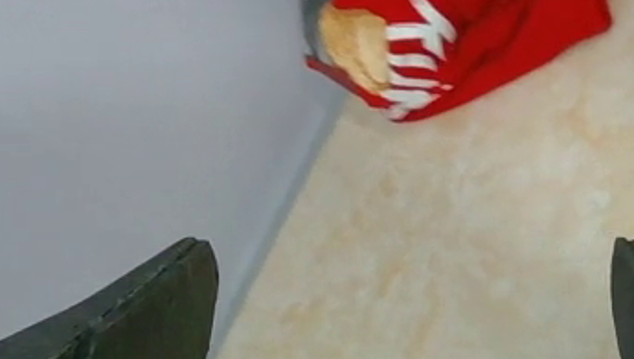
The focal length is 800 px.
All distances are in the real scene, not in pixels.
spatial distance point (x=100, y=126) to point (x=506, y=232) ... 30 cm
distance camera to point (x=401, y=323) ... 56 cm
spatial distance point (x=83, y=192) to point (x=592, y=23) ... 39 cm
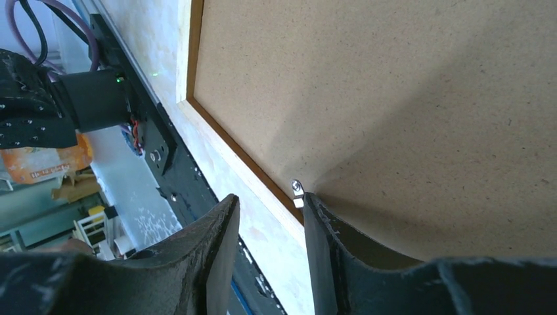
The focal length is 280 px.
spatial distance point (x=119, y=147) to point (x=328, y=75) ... 44 cm
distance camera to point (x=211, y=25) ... 18 cm
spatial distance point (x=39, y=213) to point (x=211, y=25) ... 408 cm
